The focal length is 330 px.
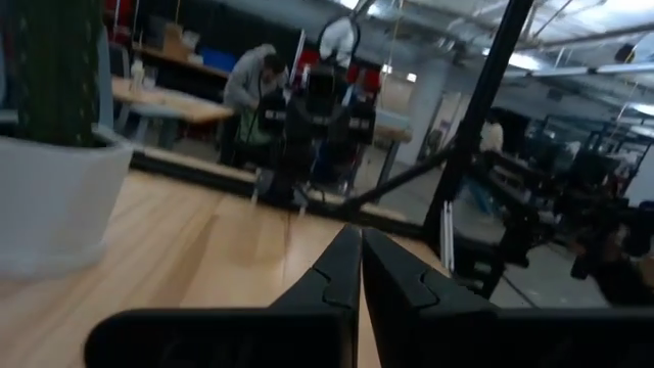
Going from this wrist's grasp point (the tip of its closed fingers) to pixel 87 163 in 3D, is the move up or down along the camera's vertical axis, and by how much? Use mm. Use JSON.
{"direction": "up", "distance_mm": 43}

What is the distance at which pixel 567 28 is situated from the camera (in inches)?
169.01

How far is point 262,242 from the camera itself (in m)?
0.56

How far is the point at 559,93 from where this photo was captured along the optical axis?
4.72 metres

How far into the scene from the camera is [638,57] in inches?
168.76

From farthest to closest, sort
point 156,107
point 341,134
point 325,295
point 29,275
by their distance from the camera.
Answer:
point 156,107 > point 341,134 > point 29,275 > point 325,295

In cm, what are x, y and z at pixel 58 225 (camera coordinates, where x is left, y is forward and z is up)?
(27.6, 33.4, -3.9)

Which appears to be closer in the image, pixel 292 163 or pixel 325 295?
pixel 325 295

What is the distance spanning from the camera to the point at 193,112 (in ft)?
6.63

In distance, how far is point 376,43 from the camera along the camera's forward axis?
4571 mm

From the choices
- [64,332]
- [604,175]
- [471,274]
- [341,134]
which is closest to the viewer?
[64,332]

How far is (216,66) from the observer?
369.3 centimetres

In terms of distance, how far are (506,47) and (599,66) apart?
5.32 m

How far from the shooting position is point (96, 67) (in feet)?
1.13

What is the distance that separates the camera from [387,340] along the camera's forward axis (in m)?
0.08

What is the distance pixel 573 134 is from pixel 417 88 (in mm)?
2417

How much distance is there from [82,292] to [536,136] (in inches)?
224.06

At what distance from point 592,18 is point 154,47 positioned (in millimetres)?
5176

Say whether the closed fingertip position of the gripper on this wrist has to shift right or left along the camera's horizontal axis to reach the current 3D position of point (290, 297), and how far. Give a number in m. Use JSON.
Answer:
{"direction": "left", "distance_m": 0.017}

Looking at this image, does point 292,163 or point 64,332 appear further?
point 292,163

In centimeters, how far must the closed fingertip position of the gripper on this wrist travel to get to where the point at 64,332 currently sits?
32.0

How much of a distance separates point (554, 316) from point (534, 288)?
12.821ft

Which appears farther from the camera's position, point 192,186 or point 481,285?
point 481,285

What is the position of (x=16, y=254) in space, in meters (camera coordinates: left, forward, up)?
(0.313, 0.328, -0.067)

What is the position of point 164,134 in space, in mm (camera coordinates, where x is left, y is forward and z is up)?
(1099, 2191, 351)

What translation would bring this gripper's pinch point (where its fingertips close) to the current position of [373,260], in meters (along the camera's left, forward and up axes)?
(-0.001, -0.024, 0.000)

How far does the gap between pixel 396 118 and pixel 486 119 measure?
2.02 m
